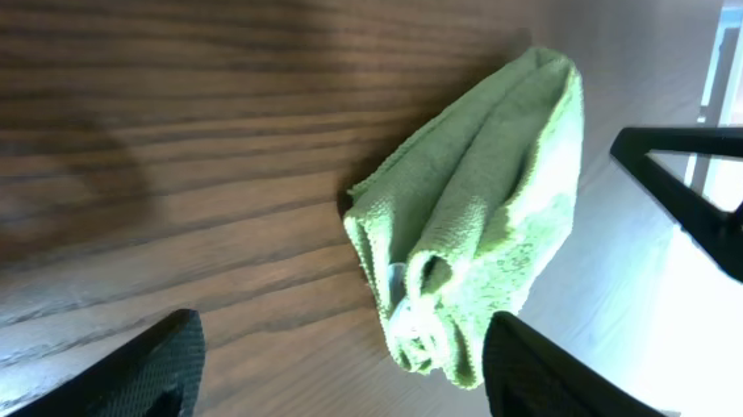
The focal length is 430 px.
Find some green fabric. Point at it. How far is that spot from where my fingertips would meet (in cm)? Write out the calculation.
Where the fingertips would meet: at (335, 332), depth ≈ 9.5 cm
Green fabric: at (460, 212), depth ≈ 15.5 cm
Ahead = object depth − fingertip depth = 15.5 − 9.5 = 6.0 cm
Right of the fingertips ≈ 4.5 cm
Down from the fingertips ≈ -2.2 cm
Total distance = √(ahead² + right² + down²) = √(6.0² + 4.5² + (-2.2)²) = 7.8 cm
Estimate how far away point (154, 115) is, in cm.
11.1
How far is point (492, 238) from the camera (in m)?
0.15
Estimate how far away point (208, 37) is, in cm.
11.7
